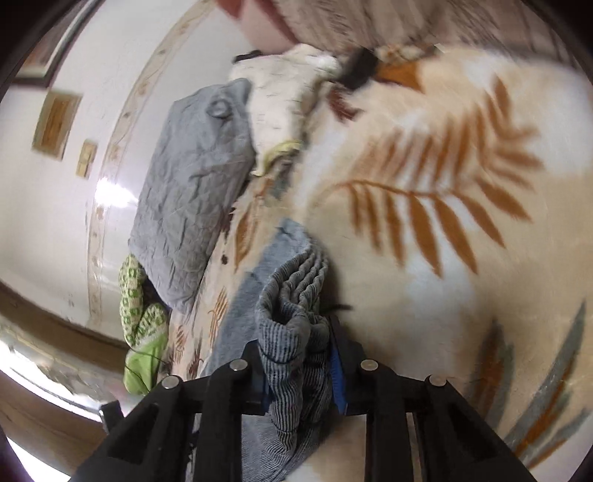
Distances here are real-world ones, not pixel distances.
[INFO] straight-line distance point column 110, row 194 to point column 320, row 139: 1016 mm.
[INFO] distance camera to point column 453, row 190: 104 mm.
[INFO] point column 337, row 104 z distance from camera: 261 mm.
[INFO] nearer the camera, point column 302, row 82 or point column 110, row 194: Point column 302, row 82.
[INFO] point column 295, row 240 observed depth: 189 mm.
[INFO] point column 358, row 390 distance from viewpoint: 67 mm.
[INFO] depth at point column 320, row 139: 269 mm.
